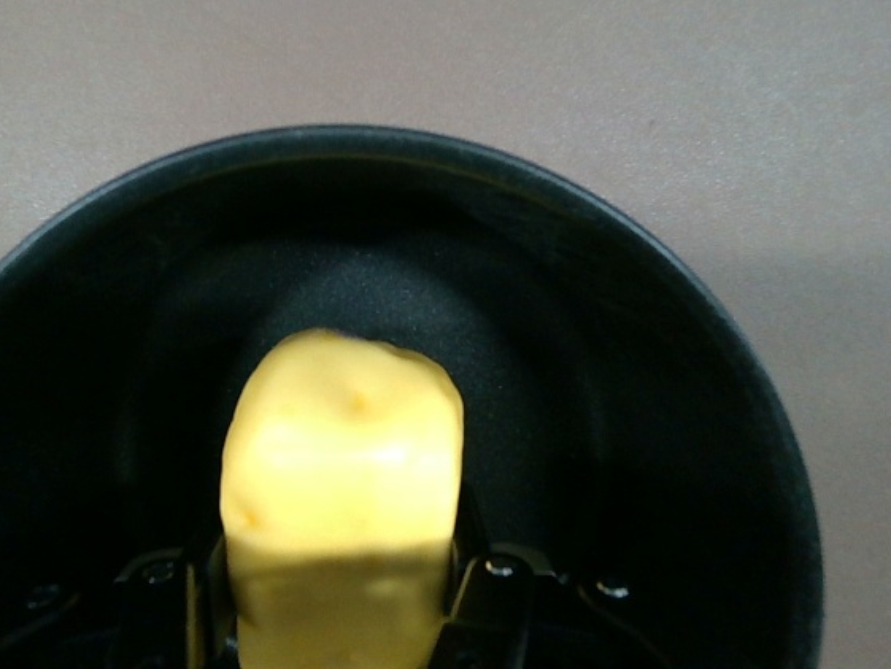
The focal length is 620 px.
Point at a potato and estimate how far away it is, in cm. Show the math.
Pixel: (339, 496)
Opposite edges: (219, 498), (458, 498)
Span in the image = 458 - 219 = 239 px
Real span ≈ 5.0 cm
Distance from the camera = focal length × real span / span in the image = 620 × 5.0 / 239 = 13.0 cm
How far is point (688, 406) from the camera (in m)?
0.140
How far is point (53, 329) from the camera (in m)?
0.133
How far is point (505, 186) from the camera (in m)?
0.103
